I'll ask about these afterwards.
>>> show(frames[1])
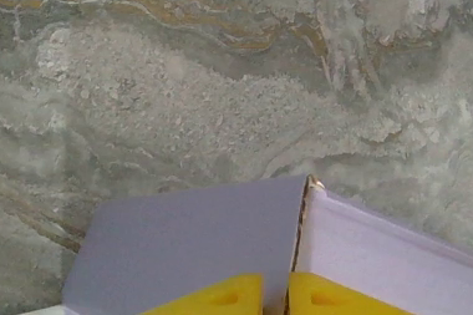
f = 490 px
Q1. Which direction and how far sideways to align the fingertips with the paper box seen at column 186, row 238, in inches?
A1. left: 0.9

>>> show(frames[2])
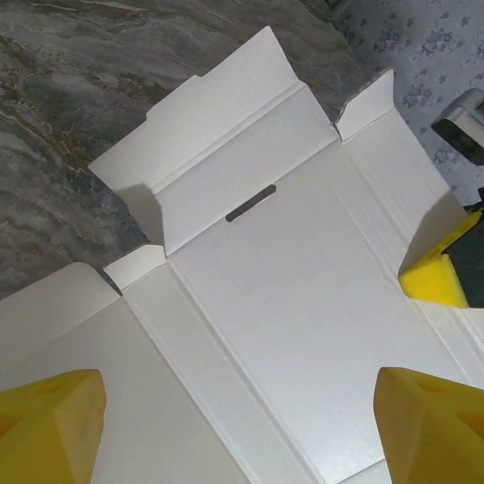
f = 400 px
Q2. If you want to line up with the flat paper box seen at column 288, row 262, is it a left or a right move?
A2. right

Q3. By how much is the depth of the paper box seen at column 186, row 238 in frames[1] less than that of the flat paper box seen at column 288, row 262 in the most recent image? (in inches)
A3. 5.1

